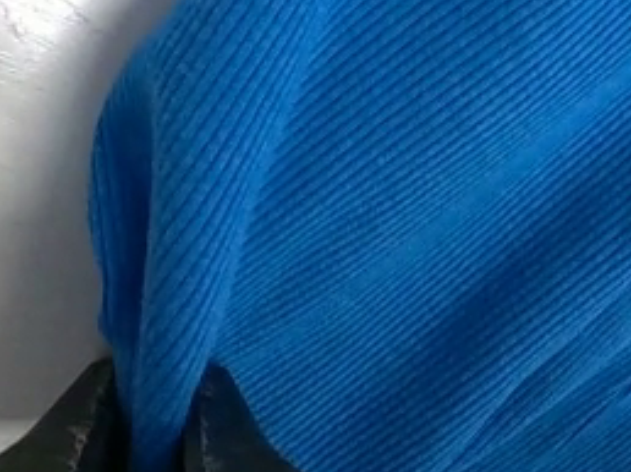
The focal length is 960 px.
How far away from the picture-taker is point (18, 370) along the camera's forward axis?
0.136m

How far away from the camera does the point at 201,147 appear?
0.113 metres

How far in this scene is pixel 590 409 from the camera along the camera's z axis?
0.646 ft

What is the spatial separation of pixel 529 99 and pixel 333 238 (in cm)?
3.4

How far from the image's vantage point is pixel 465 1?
129mm

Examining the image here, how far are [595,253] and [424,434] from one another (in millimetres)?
41

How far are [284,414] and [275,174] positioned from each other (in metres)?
0.044

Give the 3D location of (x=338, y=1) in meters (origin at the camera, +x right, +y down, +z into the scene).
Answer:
(0.003, -0.029, 0.122)

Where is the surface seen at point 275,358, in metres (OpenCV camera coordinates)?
(-0.006, 0.019, 0.146)

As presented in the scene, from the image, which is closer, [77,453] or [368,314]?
[77,453]

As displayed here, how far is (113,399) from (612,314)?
0.095 meters

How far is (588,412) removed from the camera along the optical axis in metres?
0.197

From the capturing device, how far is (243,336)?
141 mm

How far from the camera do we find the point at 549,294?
163 millimetres

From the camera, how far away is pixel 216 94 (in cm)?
11.2

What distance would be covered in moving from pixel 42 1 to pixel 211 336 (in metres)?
0.045

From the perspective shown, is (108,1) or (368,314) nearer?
(108,1)

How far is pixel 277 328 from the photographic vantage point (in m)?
0.143

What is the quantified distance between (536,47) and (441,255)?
35 mm

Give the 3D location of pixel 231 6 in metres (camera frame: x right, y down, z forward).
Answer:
(-0.010, -0.026, 0.110)
